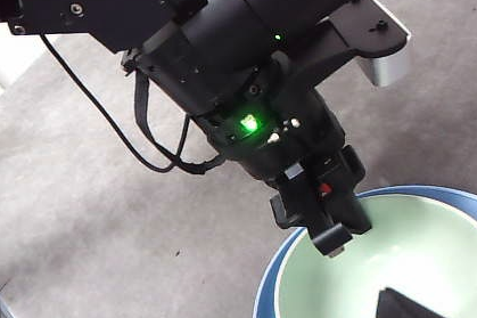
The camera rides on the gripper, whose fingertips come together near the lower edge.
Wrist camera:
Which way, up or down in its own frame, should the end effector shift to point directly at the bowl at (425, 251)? Down.
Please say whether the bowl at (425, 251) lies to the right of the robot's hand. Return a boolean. True
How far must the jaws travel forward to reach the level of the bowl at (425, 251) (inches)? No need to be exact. 8 in.
